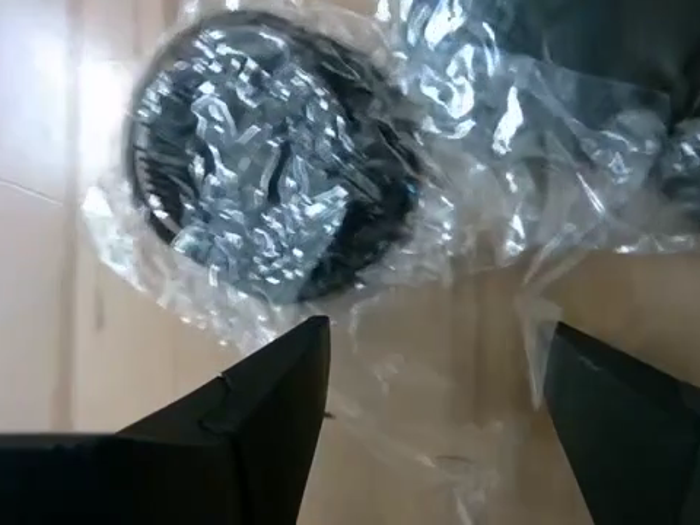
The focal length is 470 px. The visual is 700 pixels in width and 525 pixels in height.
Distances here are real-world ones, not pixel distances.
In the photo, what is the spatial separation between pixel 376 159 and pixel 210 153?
50mm

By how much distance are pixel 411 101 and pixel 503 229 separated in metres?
0.038

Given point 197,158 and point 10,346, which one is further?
point 10,346

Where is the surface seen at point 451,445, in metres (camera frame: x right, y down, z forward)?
(0.026, 0.047, 0.118)

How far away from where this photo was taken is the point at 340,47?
12.2 centimetres

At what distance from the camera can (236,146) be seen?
0.128 m

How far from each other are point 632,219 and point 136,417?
0.161 metres

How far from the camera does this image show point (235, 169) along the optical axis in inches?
5.08

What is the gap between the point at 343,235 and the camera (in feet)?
0.385

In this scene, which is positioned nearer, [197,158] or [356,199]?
[356,199]

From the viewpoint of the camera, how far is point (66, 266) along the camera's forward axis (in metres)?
0.180

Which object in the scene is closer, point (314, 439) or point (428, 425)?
point (314, 439)

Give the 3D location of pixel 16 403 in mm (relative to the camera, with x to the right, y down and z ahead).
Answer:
(-127, 54, 191)

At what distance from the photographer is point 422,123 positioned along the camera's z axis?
0.113m

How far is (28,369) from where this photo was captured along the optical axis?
0.188 meters

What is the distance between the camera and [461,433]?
0.117m

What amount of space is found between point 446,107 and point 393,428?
0.083 metres

